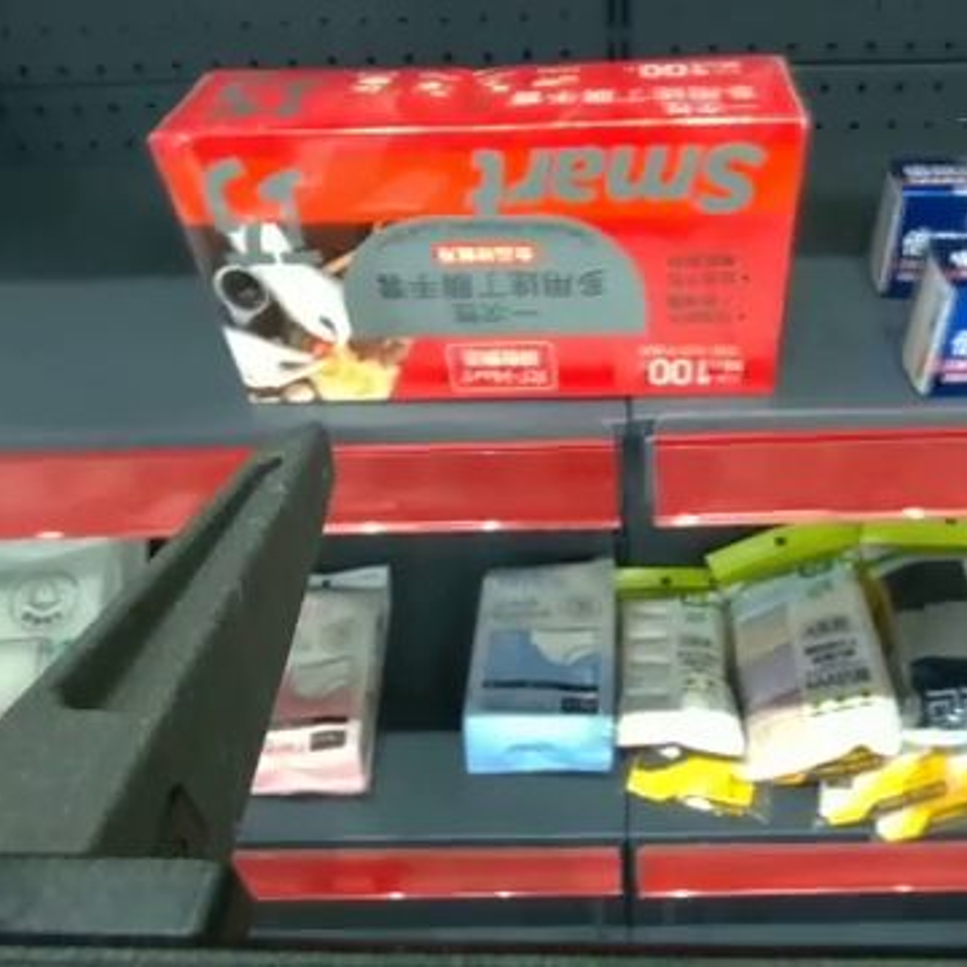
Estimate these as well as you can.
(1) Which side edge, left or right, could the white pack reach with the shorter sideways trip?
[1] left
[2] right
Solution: [1]
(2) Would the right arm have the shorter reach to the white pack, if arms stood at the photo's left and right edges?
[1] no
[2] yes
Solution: [1]
